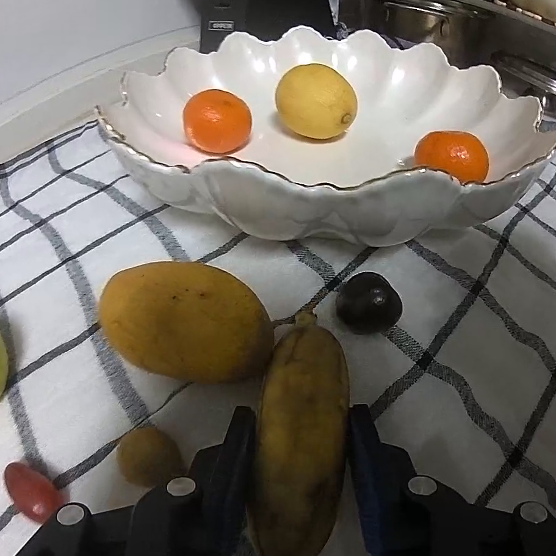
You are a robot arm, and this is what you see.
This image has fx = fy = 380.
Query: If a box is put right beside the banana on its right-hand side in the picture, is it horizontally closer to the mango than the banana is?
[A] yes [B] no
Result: [B]
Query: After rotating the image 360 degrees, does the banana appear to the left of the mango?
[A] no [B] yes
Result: [A]
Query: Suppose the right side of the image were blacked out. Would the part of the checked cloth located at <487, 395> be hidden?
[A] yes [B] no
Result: [A]
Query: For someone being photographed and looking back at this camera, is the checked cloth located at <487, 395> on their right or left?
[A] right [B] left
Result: [B]
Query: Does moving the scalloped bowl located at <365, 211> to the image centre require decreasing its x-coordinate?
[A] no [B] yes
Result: [B]
